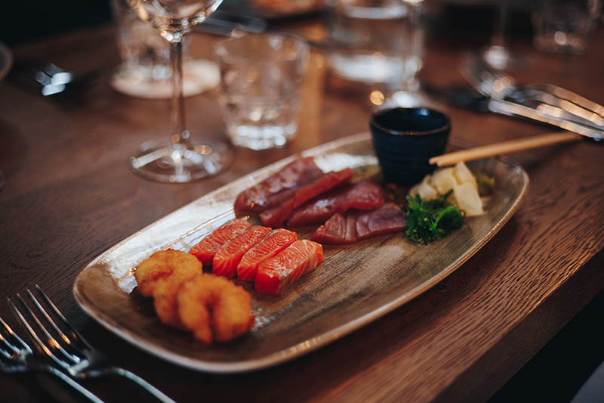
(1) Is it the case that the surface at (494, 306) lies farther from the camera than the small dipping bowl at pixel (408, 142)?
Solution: nope
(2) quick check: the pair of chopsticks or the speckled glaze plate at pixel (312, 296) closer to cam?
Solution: the speckled glaze plate
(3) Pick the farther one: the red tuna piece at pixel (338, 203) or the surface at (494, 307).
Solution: the red tuna piece at pixel (338, 203)
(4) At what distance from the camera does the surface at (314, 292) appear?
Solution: around 41.5 cm
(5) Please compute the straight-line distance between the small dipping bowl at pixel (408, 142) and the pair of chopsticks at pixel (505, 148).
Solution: around 8.2 cm
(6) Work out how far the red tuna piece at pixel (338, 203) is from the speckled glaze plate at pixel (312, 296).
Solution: around 9.4 cm
